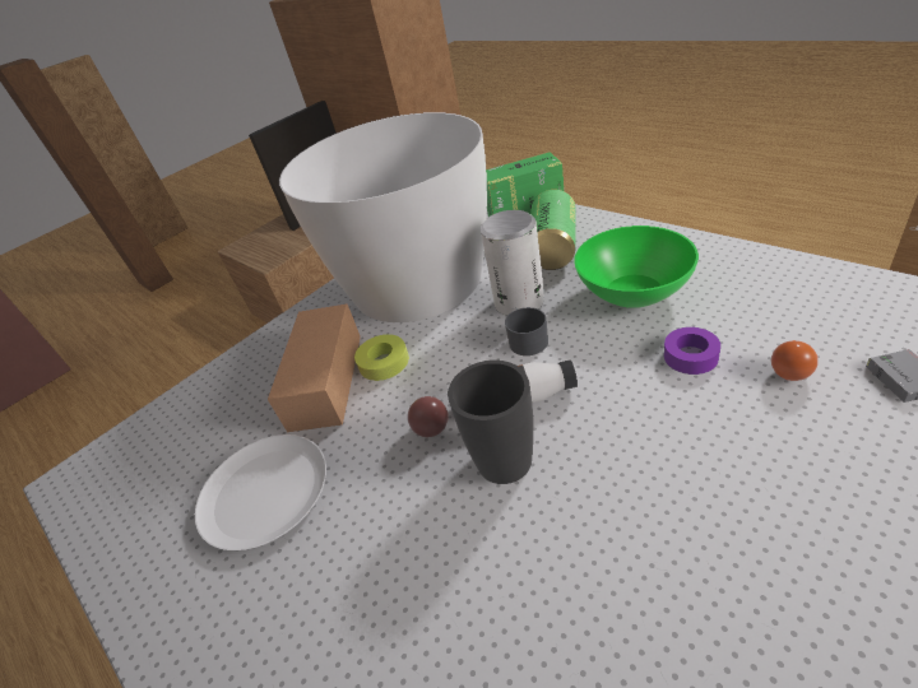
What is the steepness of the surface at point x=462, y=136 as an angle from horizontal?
86 deg.
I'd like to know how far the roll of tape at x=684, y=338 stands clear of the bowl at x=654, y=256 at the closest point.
1.6 inches.
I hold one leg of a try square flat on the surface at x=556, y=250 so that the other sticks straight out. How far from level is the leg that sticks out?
0 deg.
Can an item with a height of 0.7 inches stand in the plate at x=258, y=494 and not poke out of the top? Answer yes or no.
No.
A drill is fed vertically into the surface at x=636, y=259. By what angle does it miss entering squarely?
47 deg.
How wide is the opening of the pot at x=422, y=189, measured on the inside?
10.1 inches.
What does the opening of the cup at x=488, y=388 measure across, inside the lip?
2.5 inches.
